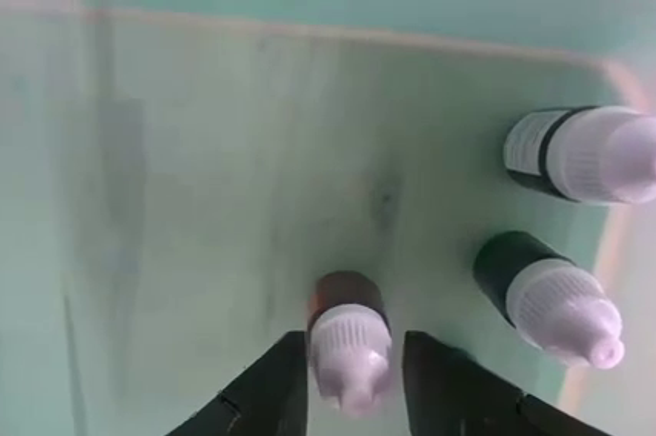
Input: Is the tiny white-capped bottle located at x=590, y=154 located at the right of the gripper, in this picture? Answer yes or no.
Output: Yes
